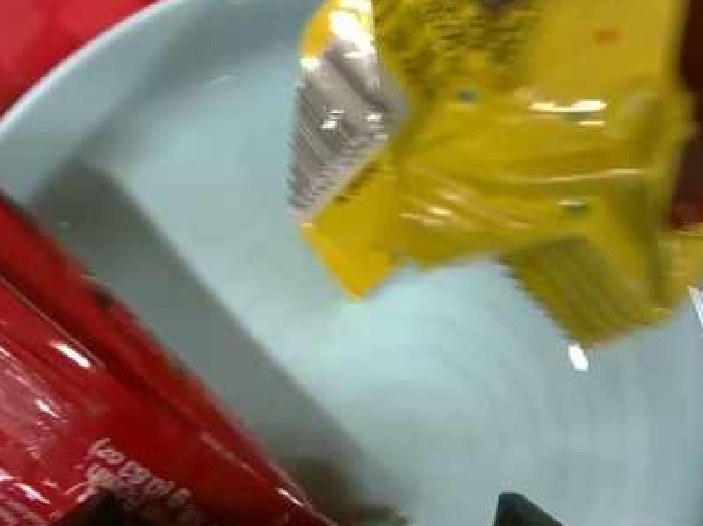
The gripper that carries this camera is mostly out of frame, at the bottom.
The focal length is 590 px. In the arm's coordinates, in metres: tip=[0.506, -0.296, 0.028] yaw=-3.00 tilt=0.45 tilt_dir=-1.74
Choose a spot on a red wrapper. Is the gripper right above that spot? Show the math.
Red wrapper: pixel (0, 402)
Going straight down, the gripper lands at: (307, 523)
Offset right in the picture ~ -0.047 m
Offset up in the picture ~ 0.021 m
Picture right, in the arm's axes = (cos(yaw), sin(yaw)) = (cos(-3.00), sin(-3.00)) = (-0.990, -0.141)
Picture up, in the arm's axes = (-sin(yaw), cos(yaw)) = (0.141, -0.990)
Move = offset right * picture right + offset up * picture up = -0.047 * (-0.990, -0.141) + 0.021 * (0.141, -0.990) = (0.049, -0.014) m
Goal = tip + move = (0.506, -0.296) + (0.049, -0.014) = (0.555, -0.310) m
Distance to move = sqrt(0.049**2 + (-0.014)**2) = 0.051 m
Lined up (within 0.02 m)? 0.051 >= 0.02, so no
